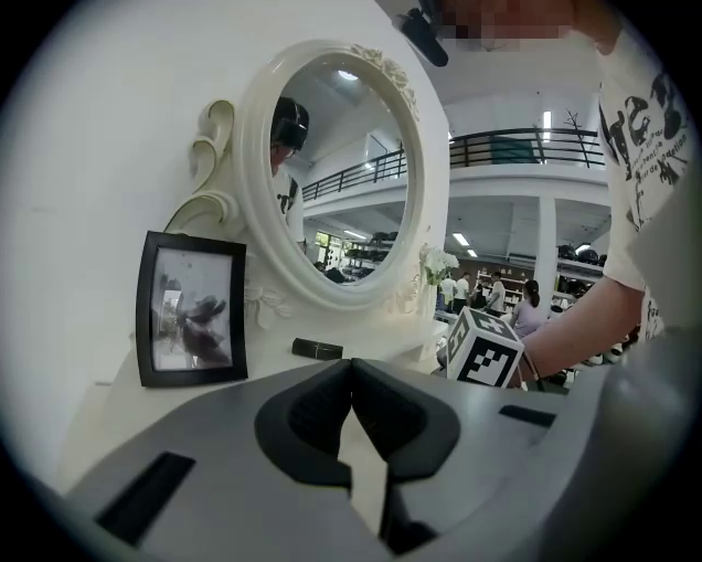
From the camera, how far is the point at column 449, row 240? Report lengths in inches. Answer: 163 inches.
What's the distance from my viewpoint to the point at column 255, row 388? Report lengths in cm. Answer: 6 centimeters.
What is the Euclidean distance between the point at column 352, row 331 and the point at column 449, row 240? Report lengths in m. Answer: 4.83 meters.
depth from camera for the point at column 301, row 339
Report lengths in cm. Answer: 24 centimeters.
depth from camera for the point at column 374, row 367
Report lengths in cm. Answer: 9 centimeters.
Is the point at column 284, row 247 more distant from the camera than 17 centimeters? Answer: Yes.
